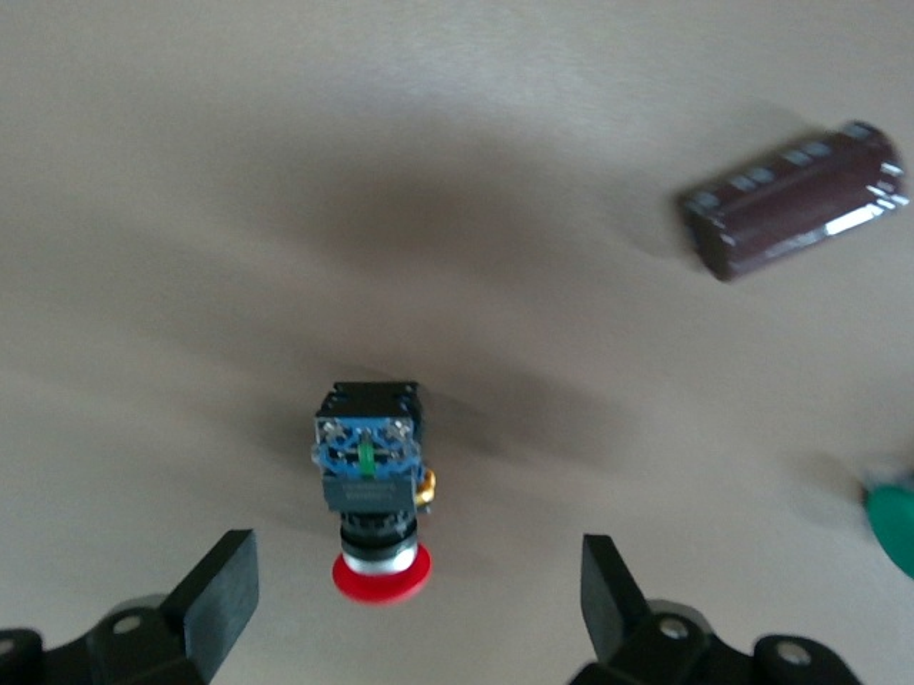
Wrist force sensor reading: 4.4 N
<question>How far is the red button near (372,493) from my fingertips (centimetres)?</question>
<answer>It's 4 cm.</answer>
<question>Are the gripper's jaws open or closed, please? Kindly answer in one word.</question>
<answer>Open</answer>
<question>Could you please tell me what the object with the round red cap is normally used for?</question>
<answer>Being pressed to switch equipment</answer>
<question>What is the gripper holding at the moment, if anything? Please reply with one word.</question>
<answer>Nothing</answer>
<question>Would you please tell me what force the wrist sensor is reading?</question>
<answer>4.4 N</answer>
